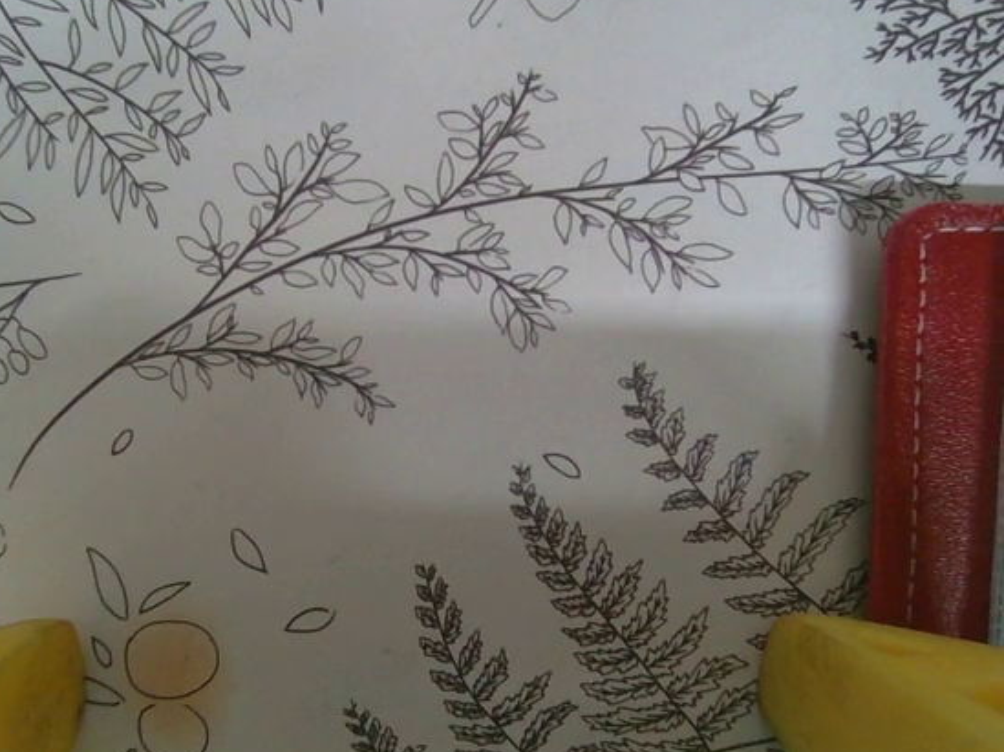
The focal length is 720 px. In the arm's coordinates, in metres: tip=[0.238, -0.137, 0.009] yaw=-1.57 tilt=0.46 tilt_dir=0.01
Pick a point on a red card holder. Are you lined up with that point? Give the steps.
Red card holder: at (937, 436)
Where the gripper would land: (438, 644)
Error right in the picture ~ 0.061 m
Error up in the picture ~ 0.027 m
Picture right, in the arm's axes = (cos(yaw), sin(yaw)) = (cos(-1.57), sin(-1.57)) = (0.001, -1.000)
Picture up, in the arm's axes = (-sin(yaw), cos(yaw)) = (1.000, 0.001)
Move = error right * picture right + error up * picture up = 0.061 * (0.001, -1.000) + 0.027 * (1.000, 0.001) = (0.027, -0.061) m
Target = tip + move = (0.238, -0.137) + (0.027, -0.061) = (0.265, -0.198) m
Distance to move = sqrt(0.027**2 + (-0.061)**2) = 0.067 m
Lined up (within 0.02 m)? 0.067 >= 0.02, so no
